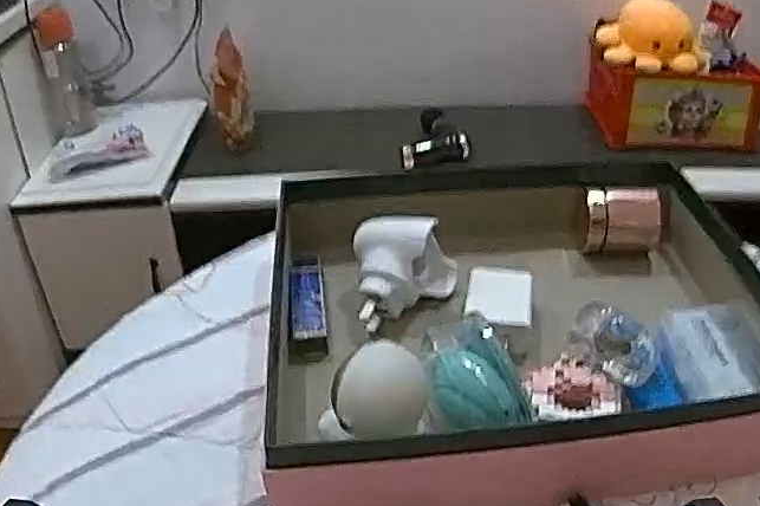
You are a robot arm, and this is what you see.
Of the two ends of the x-interval covering the toy and the white ball, which, right or left, is set by the white ball? Return JSON.

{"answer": "left"}

If a robot correctly reported which side of the toy the white ball is on, what did it report, left or right? Return JSON.

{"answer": "left"}

Would recording the width of the white ball in place of the width of the toy overestimate or underestimate the true width of the toy? Return JSON.

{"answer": "underestimate"}

To touch the white ball, would the camera have to travel farther than the toy is from it? Return JSON.

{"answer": "no"}

Suppose you stand behind the camera facing the same way. Which shoulder, left or right, is the black-rimmed pink box at column 507, row 218 closer to? Return JSON.

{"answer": "right"}

Someone ordered these by distance from the lens, farthest first: the white ball, then the toy. Is that correct or wrong? Return JSON.

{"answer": "wrong"}

